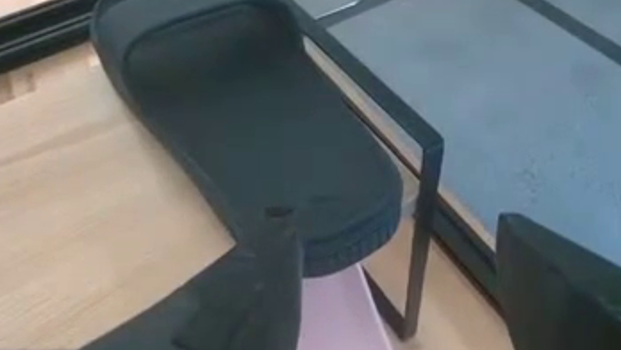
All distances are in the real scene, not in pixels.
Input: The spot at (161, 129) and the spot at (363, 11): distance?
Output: It's about 1896 millimeters.
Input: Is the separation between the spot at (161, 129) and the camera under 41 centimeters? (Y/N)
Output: Y
